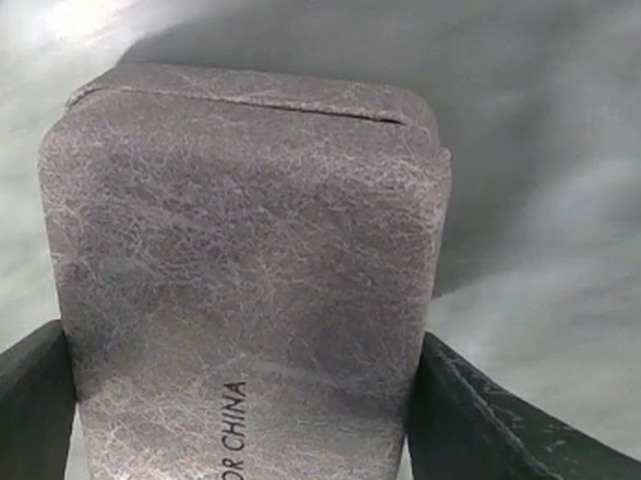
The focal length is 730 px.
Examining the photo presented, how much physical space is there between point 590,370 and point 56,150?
0.13 meters

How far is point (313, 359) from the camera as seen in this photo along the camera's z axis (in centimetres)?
12.1

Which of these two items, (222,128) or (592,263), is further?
(592,263)

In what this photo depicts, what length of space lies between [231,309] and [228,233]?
15 millimetres

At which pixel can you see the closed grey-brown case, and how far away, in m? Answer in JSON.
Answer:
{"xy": [242, 421], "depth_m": 0.132}

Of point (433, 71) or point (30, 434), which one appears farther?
point (433, 71)

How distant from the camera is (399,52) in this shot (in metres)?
0.13

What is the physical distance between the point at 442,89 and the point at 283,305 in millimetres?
52

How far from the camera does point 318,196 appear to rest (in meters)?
0.10

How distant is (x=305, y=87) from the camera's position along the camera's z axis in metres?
0.13

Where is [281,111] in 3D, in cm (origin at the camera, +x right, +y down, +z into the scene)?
(-0.6, -2.0, 11.4)

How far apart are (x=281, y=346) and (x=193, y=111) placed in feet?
0.13

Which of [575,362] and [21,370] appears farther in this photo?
[575,362]

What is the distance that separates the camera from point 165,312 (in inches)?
4.79

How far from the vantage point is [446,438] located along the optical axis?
4.35 inches

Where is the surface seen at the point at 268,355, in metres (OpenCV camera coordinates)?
(-0.009, 0.020, 0.122)

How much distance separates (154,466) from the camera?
14.4 centimetres

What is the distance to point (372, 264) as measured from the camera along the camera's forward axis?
0.11 meters
